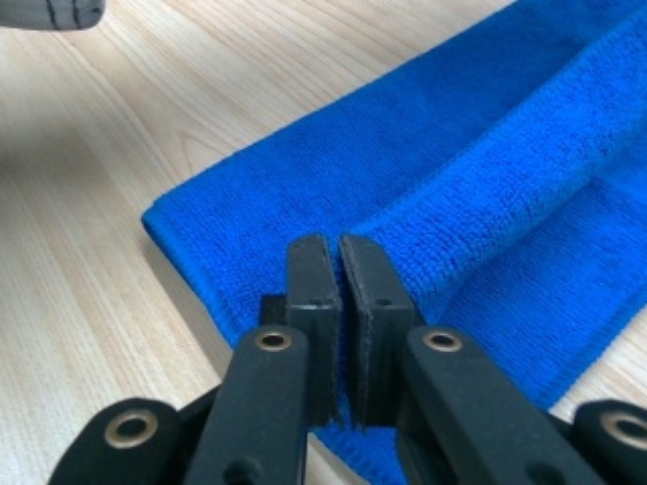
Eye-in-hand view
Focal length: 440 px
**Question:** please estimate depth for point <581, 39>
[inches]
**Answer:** 9.4 inches.

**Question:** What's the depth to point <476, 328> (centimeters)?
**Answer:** 14.2 centimeters.

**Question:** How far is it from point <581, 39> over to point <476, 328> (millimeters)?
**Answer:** 186 millimeters.

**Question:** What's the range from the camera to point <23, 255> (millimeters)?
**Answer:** 171 millimeters.

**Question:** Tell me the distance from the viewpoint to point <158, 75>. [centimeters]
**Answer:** 23.6 centimeters.

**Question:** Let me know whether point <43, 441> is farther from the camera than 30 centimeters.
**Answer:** No.

